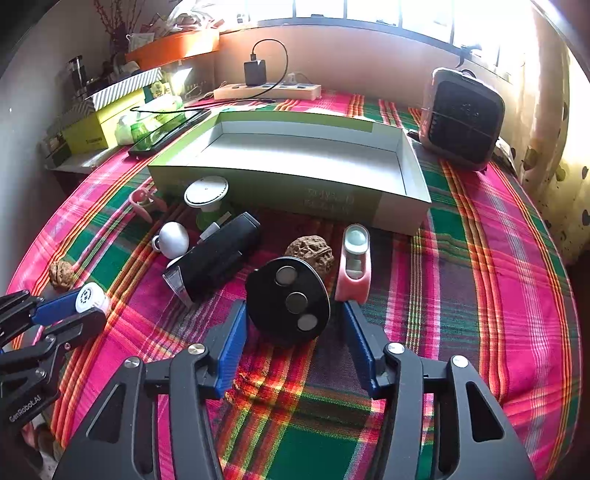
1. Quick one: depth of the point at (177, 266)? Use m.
0.115 metres.
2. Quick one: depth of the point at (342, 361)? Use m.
0.109 metres.
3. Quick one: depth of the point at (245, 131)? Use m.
0.275 metres.
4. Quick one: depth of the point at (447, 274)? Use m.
0.140 metres.
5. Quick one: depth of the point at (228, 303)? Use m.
0.131 metres.
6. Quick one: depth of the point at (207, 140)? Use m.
0.253 metres.
